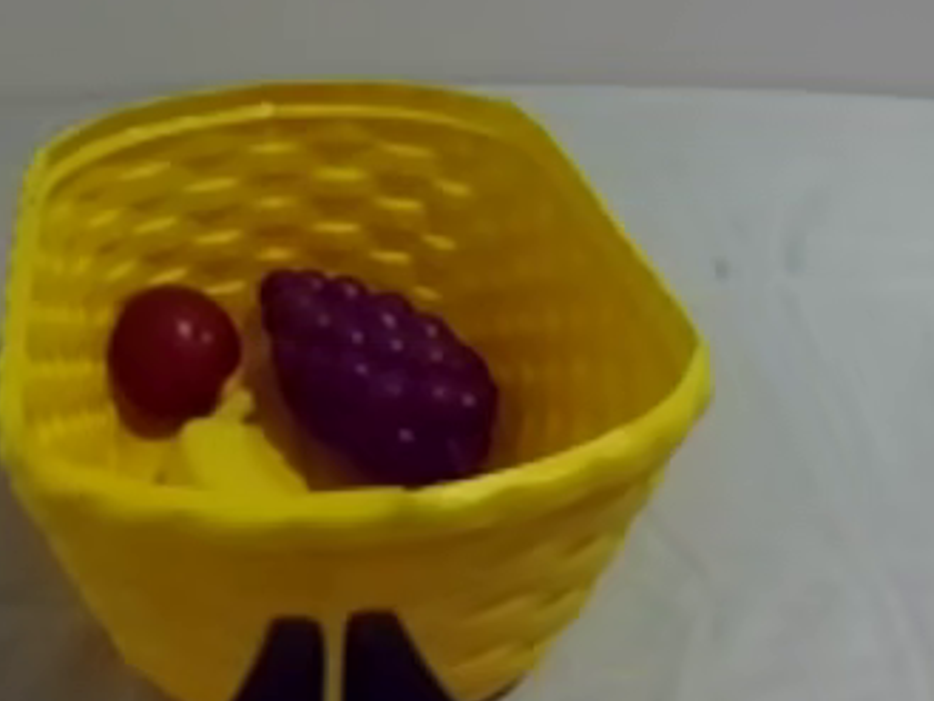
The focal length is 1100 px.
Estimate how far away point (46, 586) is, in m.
0.37
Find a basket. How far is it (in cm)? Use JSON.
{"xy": [546, 529], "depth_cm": 25.9}
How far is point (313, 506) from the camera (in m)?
0.24
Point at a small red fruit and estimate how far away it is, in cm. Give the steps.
Location: (174, 353)
Edges: (174, 285), (174, 429)
Span in the image = 429 - 285 = 144 px
Actual span ~ 5.6 cm
Depth = focal length * actual span / span in the image = 1100 * 5.6 / 144 = 42.8 cm
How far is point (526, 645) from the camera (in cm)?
30.5
